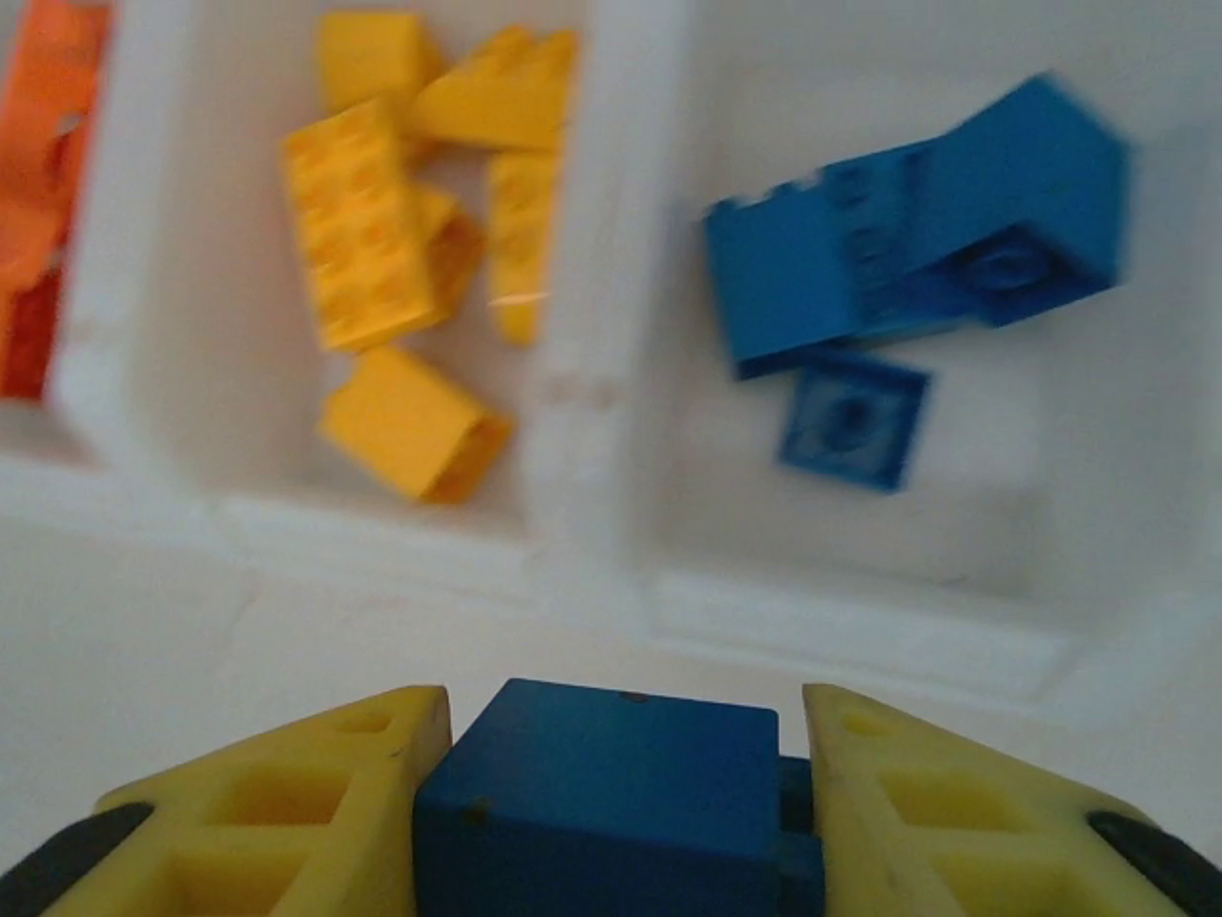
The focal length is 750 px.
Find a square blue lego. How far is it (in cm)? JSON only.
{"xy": [854, 415], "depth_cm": 19.3}
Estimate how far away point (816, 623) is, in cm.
17.0
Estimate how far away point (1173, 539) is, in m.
0.136
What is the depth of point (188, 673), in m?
0.255
